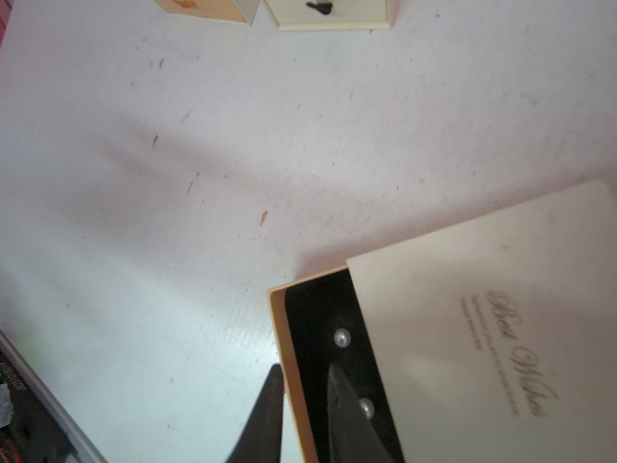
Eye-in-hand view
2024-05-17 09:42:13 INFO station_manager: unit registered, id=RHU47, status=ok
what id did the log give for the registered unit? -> RHU47
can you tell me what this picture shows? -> a gripper's dark fingers reach over a partly open box with a black inside and small shiny round things in it, on a scuffed white surface with parts of other pale boxes at the top edge.
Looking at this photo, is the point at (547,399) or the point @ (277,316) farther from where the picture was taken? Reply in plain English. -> The point @ (277,316), by depth.
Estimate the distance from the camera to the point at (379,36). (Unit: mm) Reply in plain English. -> The depth is 161 millimeters.
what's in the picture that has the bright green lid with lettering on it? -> the lid with lettering on it is actually white or cream, not bright green.
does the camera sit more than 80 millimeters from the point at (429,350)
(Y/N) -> Y
